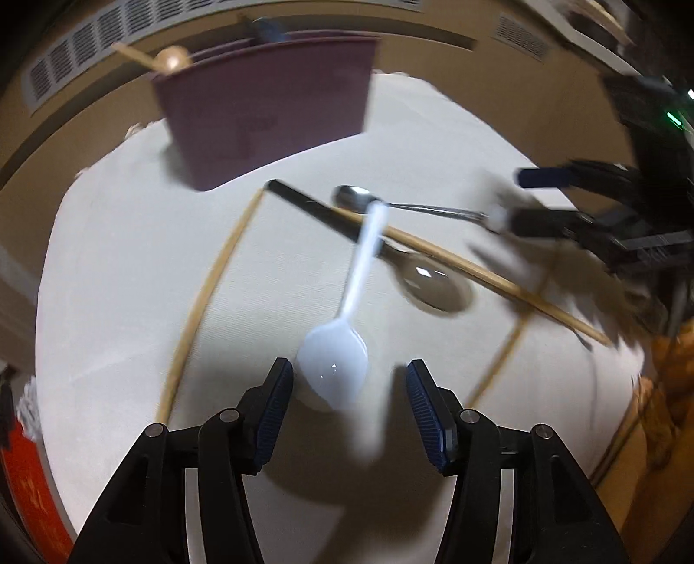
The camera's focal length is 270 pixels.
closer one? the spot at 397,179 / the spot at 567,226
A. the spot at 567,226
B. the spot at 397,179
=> A
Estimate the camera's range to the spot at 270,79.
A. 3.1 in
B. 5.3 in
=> B
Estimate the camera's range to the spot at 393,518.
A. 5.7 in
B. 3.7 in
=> B
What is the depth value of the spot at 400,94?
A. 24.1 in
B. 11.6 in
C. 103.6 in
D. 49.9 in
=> B
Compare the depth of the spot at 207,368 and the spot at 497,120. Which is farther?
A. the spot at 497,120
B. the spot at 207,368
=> A
